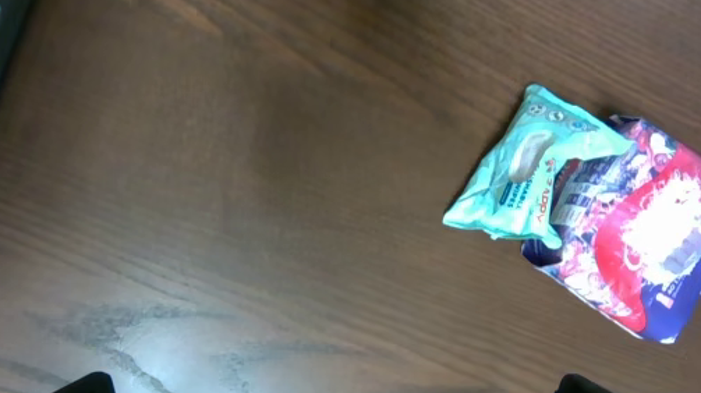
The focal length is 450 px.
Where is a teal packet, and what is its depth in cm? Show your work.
Position in the image: (555, 134)
Endpoints: (501, 237), (584, 110)
Apparent size = sqrt((584 - 501)**2 + (237 - 110)**2) = 152 px
Actual size ~ 10.7 cm
Distance = focal length * actual size / apparent size = 450 * 10.7 / 152 = 31.7 cm
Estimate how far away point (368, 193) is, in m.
0.334
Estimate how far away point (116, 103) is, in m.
0.301
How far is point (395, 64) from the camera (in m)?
0.334
